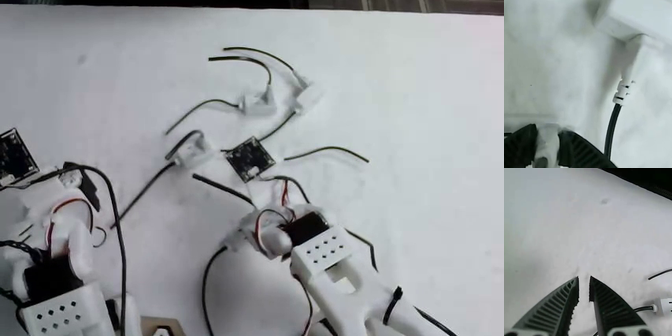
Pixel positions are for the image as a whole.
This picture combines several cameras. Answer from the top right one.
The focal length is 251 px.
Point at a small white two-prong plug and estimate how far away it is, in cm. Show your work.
Location: (547, 146)
Endpoints: (536, 148), (558, 149)
Apparent size = √((558 - 536)² + (149 - 148)²) = 22 px
Actual size ≈ 1.1 cm
Depth = focal length · actual size / apparent size = 251 · 1.1 / 22 = 12.6 cm
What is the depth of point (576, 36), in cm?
15.4
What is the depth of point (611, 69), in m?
0.156
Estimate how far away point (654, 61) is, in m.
0.157
